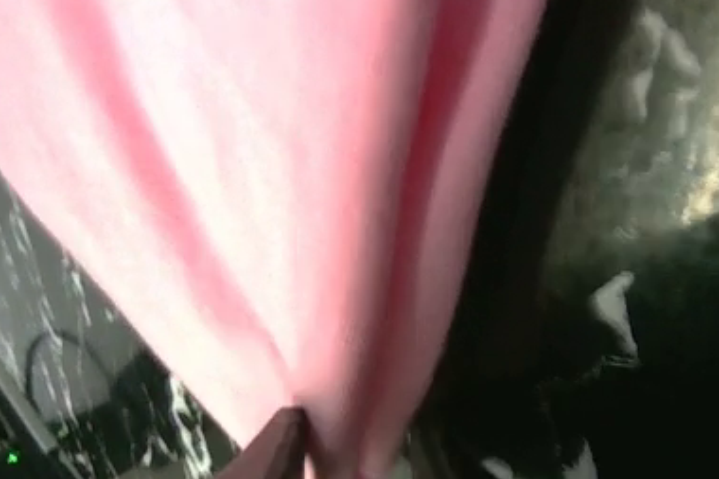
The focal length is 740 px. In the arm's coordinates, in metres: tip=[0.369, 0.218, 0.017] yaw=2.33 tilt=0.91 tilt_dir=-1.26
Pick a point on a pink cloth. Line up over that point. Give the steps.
Pink cloth: at (237, 74)
Going straight down, the gripper lands at: (356, 424)
Error right in the image ≈ -0.015 m
Error up in the image ≈ 0.067 m
Image right, in the arm's axes = (cos(yaw), sin(yaw)) = (cos(2.33), sin(2.33)) = (-0.688, 0.725)
Image up, in the arm's axes = (-sin(yaw), cos(yaw)) = (-0.725, -0.688)
Move = error right · image right + error up · image up = -0.015 · (-0.688, 0.725) + 0.067 · (-0.725, -0.688) = (-0.038, -0.057) m
Goal = tip + move = (0.369, 0.218) + (-0.038, -0.057) = (0.331, 0.161) m
Distance to move = √((-0.038)² + (-0.057)²) = 0.069 m
Lined up already (within 0.02 m)? 0.069 ≥ 0.02, so no
